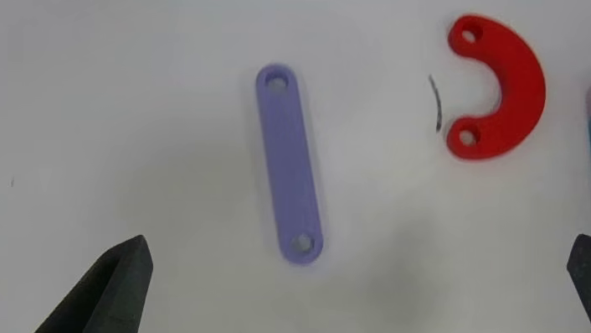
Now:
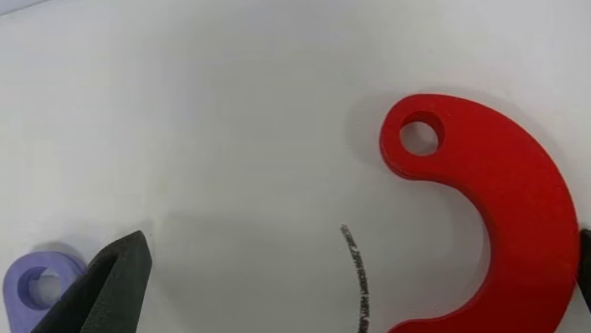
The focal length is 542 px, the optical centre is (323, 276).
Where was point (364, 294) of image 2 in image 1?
[439, 109]
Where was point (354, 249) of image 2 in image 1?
[434, 87]
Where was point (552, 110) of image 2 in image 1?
[529, 33]
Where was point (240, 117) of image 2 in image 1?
[377, 20]
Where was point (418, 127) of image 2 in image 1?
[465, 32]
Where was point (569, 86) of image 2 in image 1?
[537, 24]
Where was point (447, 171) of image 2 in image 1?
[480, 53]
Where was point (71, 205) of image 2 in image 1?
[285, 52]
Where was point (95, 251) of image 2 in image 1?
[297, 76]
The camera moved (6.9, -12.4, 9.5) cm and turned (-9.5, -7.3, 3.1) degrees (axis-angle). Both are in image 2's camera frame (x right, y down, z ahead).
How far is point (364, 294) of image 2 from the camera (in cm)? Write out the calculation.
Match in image 1: (439, 109)
Lens distortion: small
Without the rotation = (439, 109) rotated by (9.5, 7.3, -3.1) degrees = (512, -13)
Disparity in y = -13 - 294 = -307 px
Pixels from centre = -13 - 276 = -289 px
Depth = (focal length * move down - pixels from centre * move ahead) / disparity = (542 * (-12.4) - (-289) * 9.5) / (-307) = (-6720.8 - (-2745.5)) / (-307) = -3975.3 / (-307) = 12.9 cm
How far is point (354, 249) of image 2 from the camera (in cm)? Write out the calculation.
Match in image 1: (434, 87)
Lens distortion: small
Without the rotation = (434, 87) rotated by (9.5, 7.3, -3.1) degrees = (506, -39)
Disparity in y = -39 - 249 = -288 px
Pixels from centre = -39 - 276 = -315 px
Depth = (focal length * move down - pixels from centre * move ahead) / disparity = (542 * (-12.4) - (-315) * 9.5) / (-288) = (-6720.8 - (-2992.5)) / (-288) = -3728.3 / (-288) = 12.9 cm
